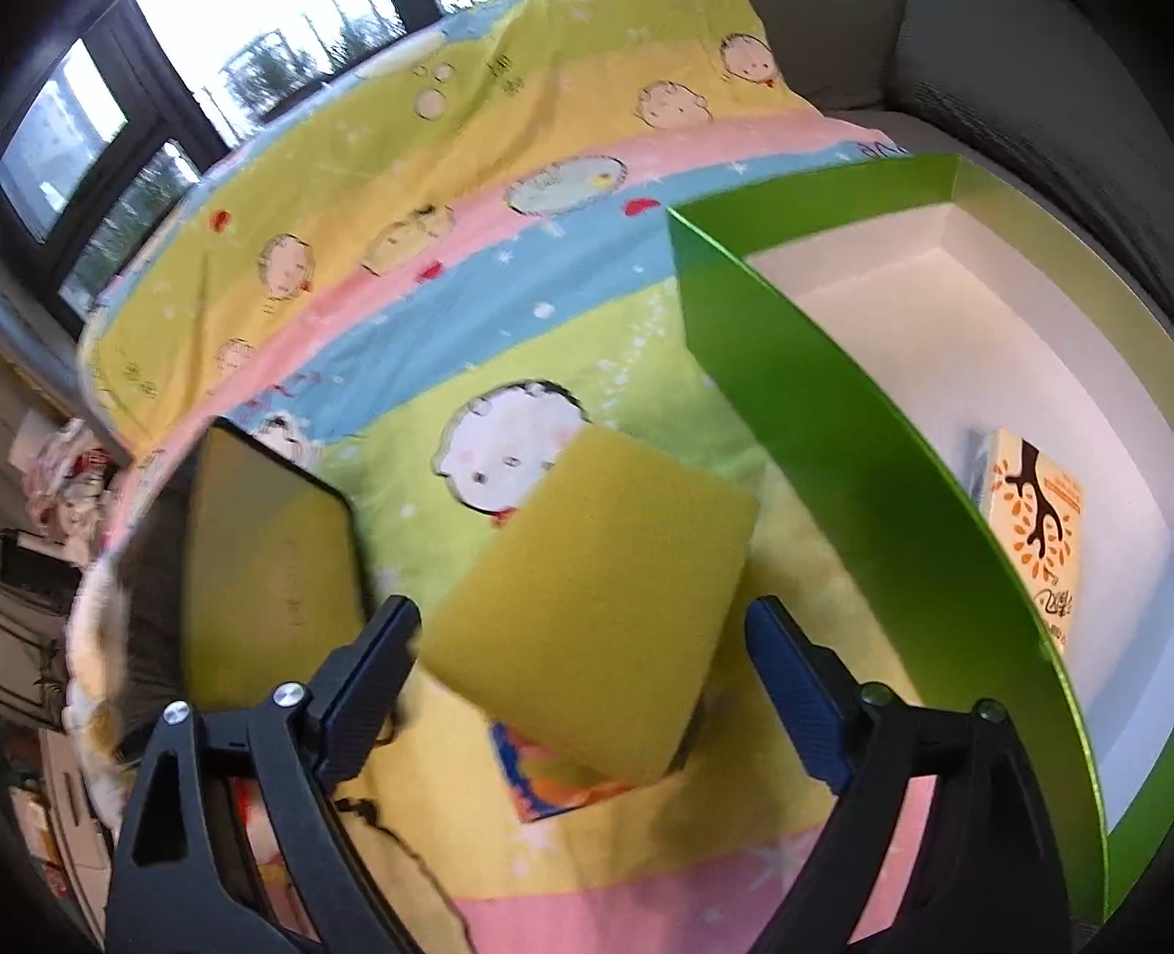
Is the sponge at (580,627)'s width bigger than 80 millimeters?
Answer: Nope
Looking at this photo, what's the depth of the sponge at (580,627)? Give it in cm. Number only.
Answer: 10.0
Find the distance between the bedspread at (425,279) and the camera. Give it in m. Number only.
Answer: 0.290
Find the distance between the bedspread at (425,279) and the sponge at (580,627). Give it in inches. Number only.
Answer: 11.3
